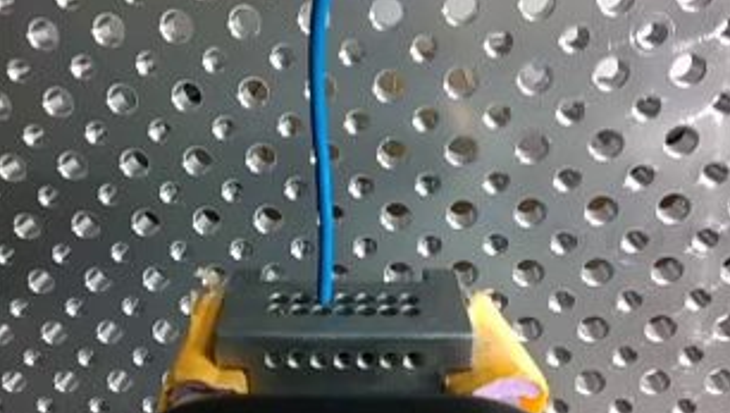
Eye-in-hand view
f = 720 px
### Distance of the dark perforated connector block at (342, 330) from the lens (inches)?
4.5 in.

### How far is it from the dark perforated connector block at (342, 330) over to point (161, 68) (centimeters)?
12.6 cm.

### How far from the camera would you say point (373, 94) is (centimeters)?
20.8 cm.

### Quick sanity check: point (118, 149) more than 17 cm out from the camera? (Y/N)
Y.

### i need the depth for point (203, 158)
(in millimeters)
223 mm.

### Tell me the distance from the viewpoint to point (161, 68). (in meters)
0.209 m.

